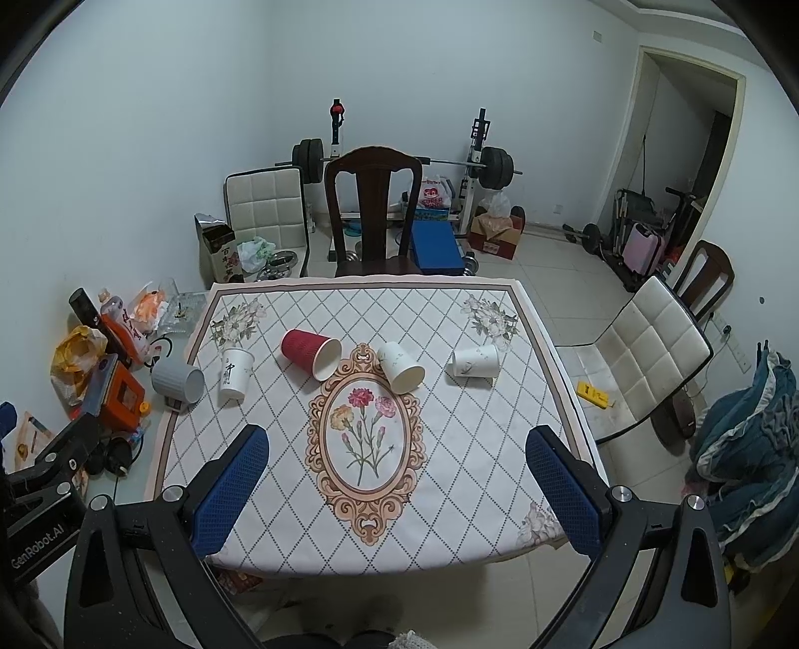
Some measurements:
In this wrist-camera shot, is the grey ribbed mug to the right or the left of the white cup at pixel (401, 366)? left
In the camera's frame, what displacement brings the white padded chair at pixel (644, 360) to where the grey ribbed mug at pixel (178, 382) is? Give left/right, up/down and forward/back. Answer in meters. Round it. 1.38 m to the left, then 0.01 m down, then 0.38 m back
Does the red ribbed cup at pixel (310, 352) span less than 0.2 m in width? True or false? true
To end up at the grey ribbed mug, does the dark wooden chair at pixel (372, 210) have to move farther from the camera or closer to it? closer
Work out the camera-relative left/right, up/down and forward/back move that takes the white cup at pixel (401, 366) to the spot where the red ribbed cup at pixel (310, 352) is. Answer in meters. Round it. 0.17 m to the left, then 0.02 m up, then 0.00 m back
